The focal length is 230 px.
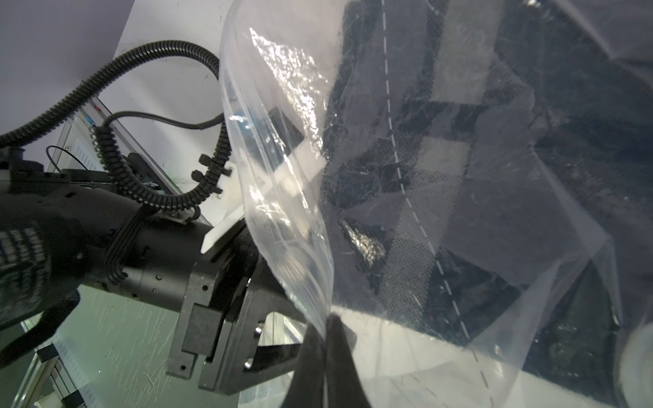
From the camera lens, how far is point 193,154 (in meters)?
0.376

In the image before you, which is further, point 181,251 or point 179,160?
point 179,160

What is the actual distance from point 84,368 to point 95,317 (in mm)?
122

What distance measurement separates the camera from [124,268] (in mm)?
147

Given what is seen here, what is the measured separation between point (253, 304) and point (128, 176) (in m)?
0.122

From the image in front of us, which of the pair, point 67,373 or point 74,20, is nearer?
point 74,20

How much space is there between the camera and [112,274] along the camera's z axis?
141mm

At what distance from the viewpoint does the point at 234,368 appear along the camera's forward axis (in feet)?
0.444

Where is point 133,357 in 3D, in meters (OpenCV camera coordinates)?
(-0.369, 0.282, 0.444)

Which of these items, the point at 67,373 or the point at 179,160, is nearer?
the point at 179,160

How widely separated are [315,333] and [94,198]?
0.581 ft

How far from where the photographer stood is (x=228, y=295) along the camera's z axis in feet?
0.454

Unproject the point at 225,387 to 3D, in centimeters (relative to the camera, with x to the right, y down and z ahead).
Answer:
(-5.7, 10.2, 13.4)

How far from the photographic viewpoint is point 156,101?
1.320 feet

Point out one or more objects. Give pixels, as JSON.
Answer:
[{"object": "vacuum bag", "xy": [283, 177]}]

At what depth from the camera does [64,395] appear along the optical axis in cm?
53.0

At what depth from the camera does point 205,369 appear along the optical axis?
132 millimetres

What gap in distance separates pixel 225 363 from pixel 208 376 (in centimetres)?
1.2
